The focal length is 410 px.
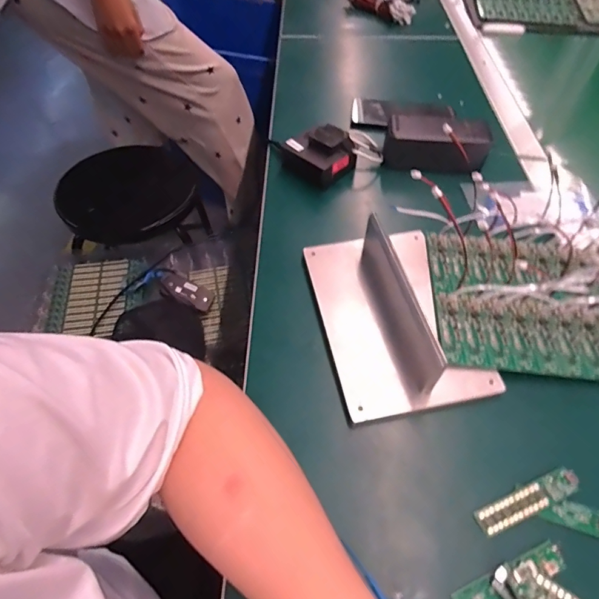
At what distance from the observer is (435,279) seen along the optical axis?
42.5 centimetres

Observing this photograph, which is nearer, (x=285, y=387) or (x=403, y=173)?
(x=285, y=387)

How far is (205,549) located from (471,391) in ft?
0.801

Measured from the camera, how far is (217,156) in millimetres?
1065

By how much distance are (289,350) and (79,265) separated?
67.8 cm

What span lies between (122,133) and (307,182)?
0.907m

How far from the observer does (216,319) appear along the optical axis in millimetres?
826

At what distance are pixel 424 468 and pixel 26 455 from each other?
0.275m

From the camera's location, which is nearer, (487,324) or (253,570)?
(253,570)

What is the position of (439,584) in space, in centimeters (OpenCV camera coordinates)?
(9.7, 19.8, 28.6)

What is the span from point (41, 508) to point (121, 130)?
121.4 centimetres

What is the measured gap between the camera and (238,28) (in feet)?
3.960

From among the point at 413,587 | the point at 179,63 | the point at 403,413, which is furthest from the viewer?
the point at 179,63

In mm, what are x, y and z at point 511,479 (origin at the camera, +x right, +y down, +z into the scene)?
(167, 142, 324)

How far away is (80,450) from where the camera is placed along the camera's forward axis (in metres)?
0.207

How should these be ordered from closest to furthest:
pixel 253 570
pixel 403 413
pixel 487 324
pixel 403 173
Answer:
pixel 253 570, pixel 403 413, pixel 487 324, pixel 403 173

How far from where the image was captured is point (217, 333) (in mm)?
809

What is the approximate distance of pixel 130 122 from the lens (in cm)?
114.3

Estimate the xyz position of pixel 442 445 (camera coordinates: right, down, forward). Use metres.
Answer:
(0.118, 0.121, 0.340)

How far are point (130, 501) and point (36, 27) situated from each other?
3.425ft

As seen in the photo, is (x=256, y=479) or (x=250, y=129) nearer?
(x=256, y=479)

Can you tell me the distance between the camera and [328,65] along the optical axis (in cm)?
100.8

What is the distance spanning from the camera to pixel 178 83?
0.916 m
